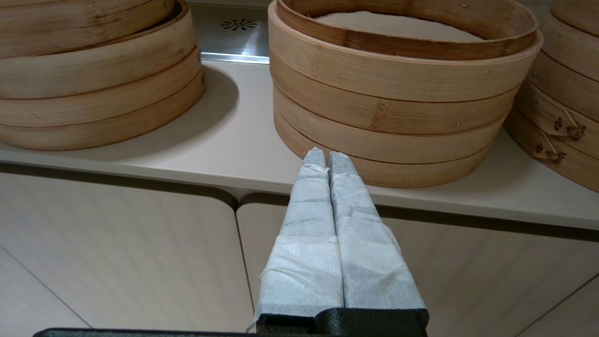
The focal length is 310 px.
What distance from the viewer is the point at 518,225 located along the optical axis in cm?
29.1

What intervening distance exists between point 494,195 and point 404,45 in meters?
0.171

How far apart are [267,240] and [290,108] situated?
0.144 m

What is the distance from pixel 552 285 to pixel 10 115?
58.5 centimetres

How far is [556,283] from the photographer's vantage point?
0.341m

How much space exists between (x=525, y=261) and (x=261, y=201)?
28.4 cm

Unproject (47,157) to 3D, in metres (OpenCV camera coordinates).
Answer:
(-0.243, -0.014, 0.290)

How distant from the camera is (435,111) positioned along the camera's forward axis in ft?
0.762

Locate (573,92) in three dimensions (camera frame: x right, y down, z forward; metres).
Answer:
(0.259, -0.076, 0.285)

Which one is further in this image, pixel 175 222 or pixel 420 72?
pixel 175 222

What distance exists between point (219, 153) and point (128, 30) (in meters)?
0.135

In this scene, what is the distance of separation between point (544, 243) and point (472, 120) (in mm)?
157

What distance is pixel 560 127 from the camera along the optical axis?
298mm

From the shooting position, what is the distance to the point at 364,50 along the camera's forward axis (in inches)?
8.46

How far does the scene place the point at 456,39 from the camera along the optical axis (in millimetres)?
325

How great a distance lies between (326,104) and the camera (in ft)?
0.812

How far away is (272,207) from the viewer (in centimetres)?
28.9

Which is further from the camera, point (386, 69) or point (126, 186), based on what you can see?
point (126, 186)

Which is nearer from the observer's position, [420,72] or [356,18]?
[420,72]

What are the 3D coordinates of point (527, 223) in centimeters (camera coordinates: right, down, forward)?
(22.0, 5.0, 29.1)

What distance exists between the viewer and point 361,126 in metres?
0.245
